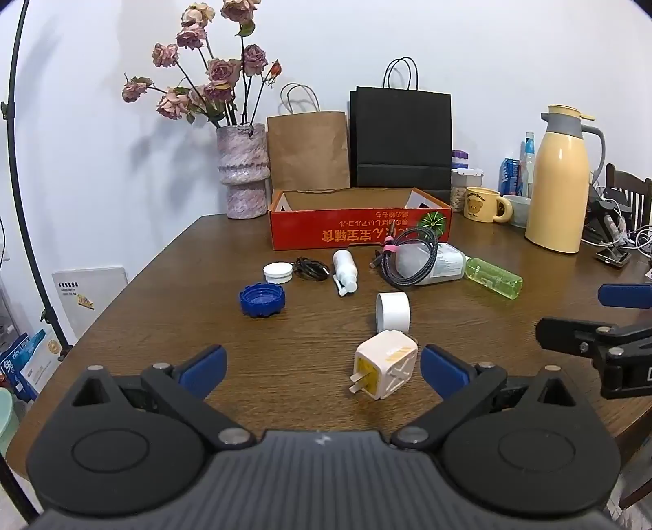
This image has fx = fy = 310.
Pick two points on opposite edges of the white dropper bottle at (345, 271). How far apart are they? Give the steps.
Real size ≈ 3.4 cm
Endpoints: (333, 276), (356, 268)
Size in pixels = √((356 - 333)² + (276 - 268)²) = 24 px
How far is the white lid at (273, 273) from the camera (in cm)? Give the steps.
Real size ≈ 4.0 cm
Endpoints: (263, 273), (292, 273)
Size in pixels = 292 - 263 = 29 px
Depth = focal length × real size / size in pixels = 310 × 4.0 / 29 = 42.8 cm
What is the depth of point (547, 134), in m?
0.476
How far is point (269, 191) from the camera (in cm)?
81.9
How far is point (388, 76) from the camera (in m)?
0.718
